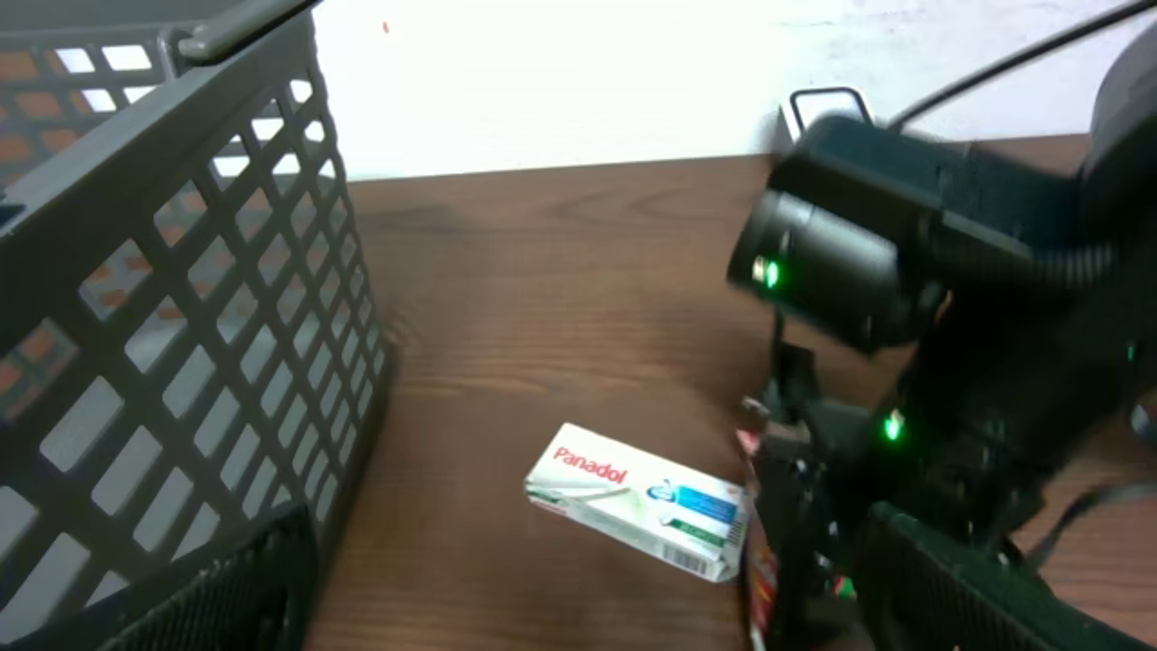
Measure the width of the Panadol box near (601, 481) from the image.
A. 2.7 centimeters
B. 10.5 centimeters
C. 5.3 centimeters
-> C.
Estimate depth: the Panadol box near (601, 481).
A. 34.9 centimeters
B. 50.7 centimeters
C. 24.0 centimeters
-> A.
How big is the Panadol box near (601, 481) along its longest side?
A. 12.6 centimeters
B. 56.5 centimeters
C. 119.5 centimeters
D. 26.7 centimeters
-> A.
